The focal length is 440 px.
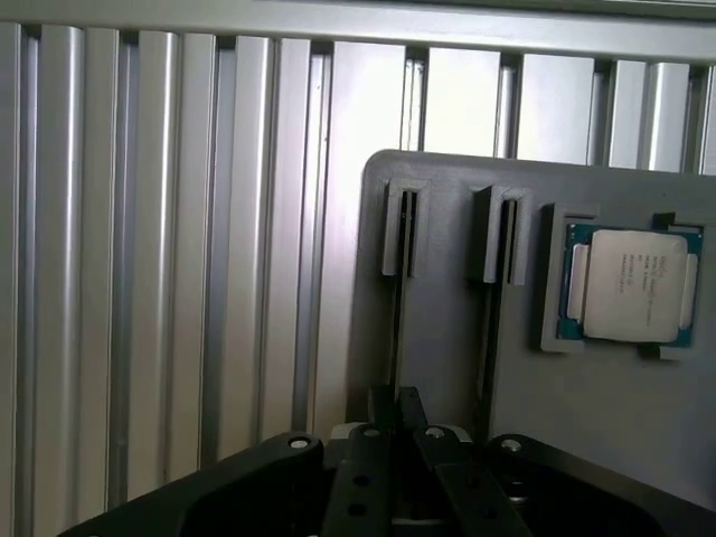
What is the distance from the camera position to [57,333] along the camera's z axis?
0.607ft

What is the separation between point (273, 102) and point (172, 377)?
0.407 ft

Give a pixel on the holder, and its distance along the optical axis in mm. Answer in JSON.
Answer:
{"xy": [582, 425], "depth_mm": 181}

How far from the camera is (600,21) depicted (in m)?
0.183

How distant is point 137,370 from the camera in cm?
18.6

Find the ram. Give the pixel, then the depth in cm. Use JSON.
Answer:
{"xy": [394, 326], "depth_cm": 17.2}

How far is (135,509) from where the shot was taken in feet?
0.252

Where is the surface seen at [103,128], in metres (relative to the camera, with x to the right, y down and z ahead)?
(-0.106, -0.061, 0.182)

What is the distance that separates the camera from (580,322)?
0.168 metres

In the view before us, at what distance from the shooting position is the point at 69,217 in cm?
18.4

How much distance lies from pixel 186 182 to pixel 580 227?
0.159m

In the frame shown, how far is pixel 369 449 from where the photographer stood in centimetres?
10.2

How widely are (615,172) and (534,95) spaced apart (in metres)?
0.046

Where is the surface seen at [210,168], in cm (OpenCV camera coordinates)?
(-6.1, -4.4, 18.5)

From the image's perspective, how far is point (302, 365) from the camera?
189 millimetres

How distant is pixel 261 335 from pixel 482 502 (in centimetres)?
12.9
